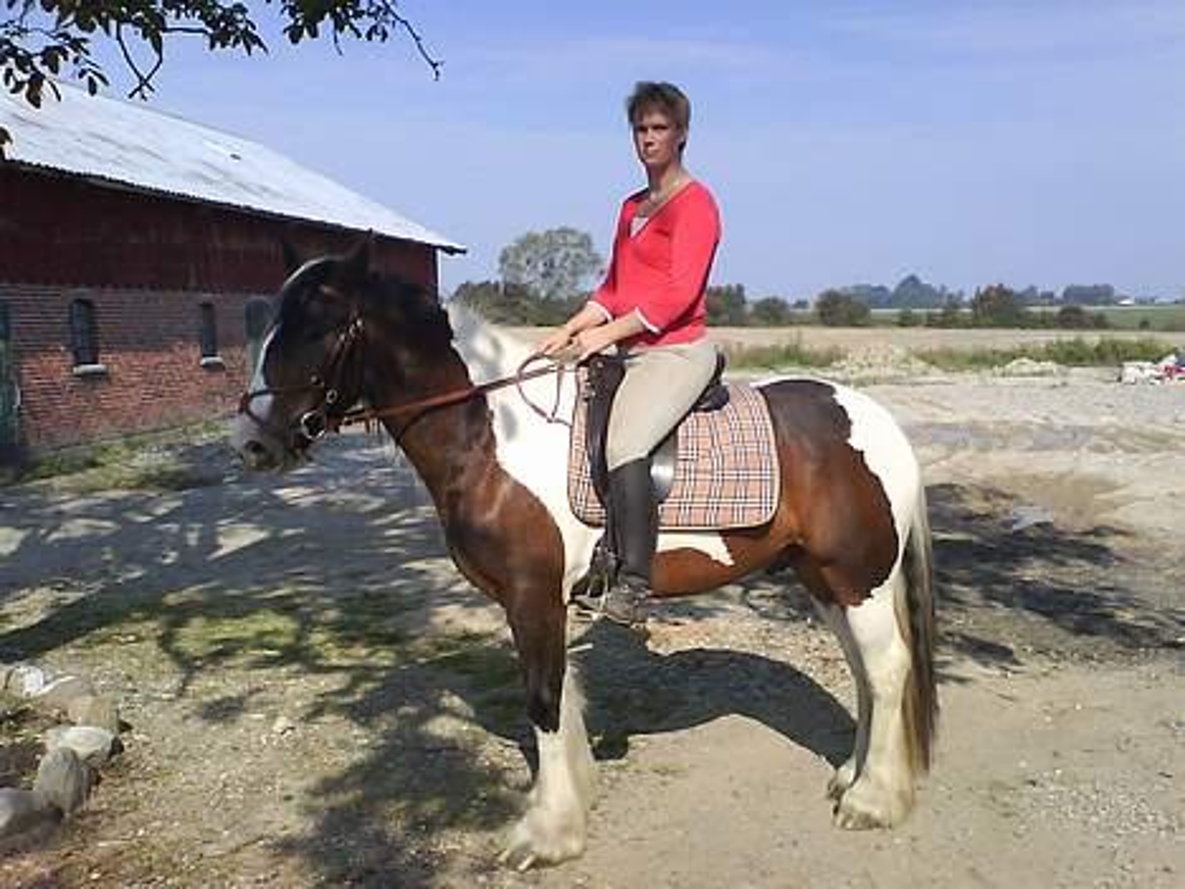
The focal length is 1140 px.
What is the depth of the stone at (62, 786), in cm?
456.6
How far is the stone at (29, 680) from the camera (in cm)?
583.2
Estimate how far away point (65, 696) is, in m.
5.617
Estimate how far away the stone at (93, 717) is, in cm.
535.5
